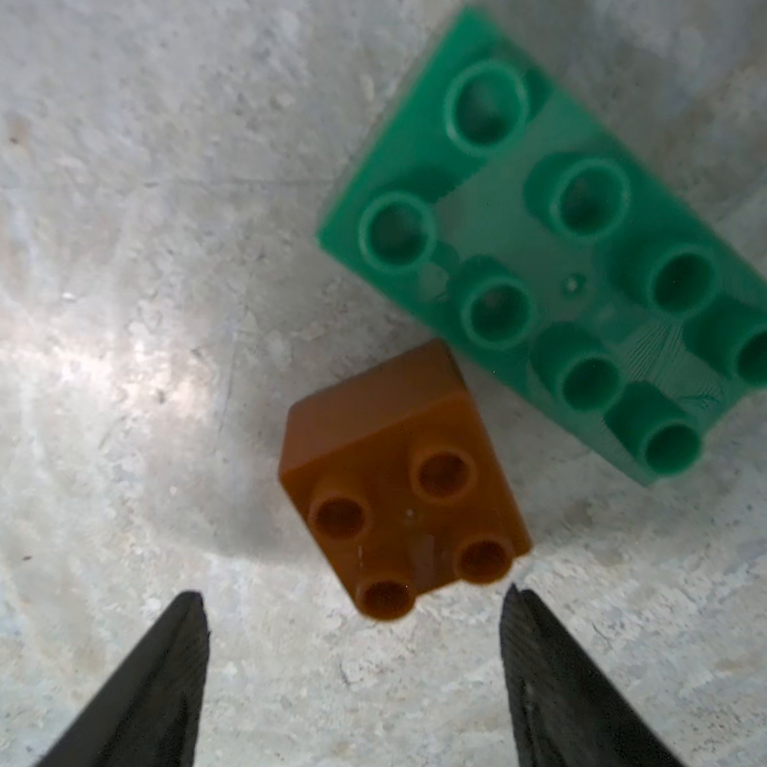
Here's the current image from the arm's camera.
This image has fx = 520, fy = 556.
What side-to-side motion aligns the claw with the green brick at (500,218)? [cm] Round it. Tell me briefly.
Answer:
That's 2 cm right.
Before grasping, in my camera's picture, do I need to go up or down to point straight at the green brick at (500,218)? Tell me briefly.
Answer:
Up in the wrist-cam view.
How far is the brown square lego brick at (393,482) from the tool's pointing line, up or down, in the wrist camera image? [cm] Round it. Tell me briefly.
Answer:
Roughly 3 cm up.
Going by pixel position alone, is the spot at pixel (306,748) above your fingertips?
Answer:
No.
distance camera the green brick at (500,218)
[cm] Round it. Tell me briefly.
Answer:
Looks like 6 cm.
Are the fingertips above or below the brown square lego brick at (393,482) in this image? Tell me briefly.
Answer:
In the image, the fingertips are below the brown square lego brick at (393,482).
